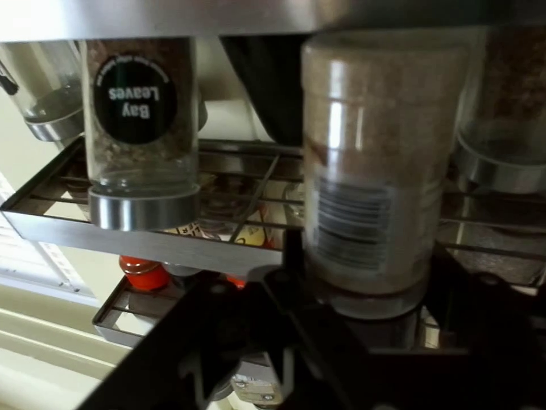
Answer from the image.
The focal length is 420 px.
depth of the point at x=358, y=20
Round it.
Looks like 11 cm.
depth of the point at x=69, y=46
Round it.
Looks like 24 cm.
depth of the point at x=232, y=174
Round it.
Looks like 26 cm.
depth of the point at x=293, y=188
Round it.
Looks like 24 cm.
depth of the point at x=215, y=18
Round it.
Looks like 12 cm.
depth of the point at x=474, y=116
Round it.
Looks like 16 cm.
